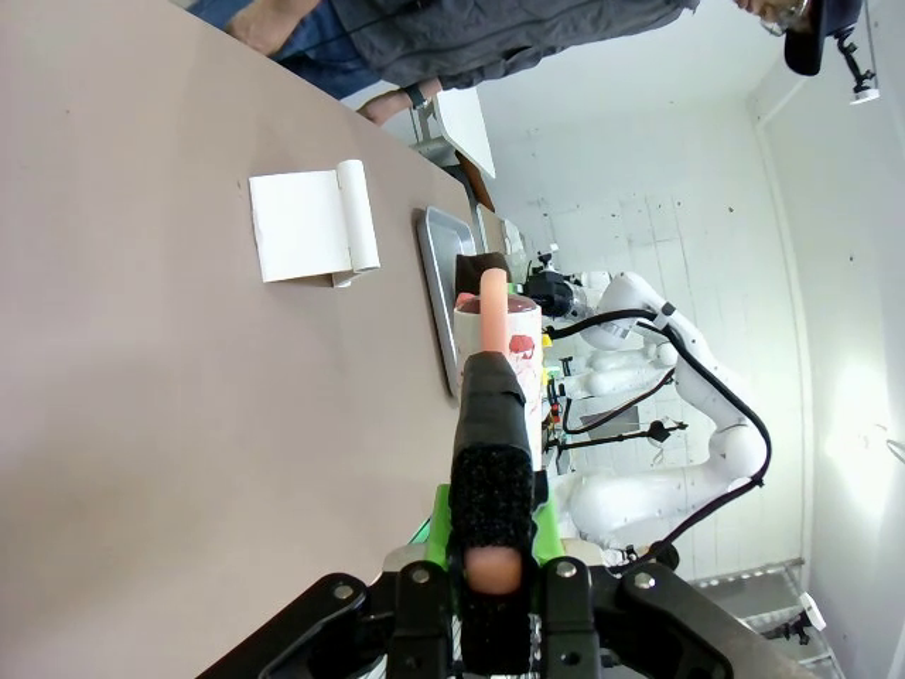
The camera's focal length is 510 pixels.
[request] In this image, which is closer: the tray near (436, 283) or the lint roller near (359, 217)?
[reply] The lint roller.
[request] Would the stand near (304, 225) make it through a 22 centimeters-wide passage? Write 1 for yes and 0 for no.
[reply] 1
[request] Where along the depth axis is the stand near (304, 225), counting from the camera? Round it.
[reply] 46 centimeters.
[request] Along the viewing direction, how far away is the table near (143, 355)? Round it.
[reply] 30 centimeters.
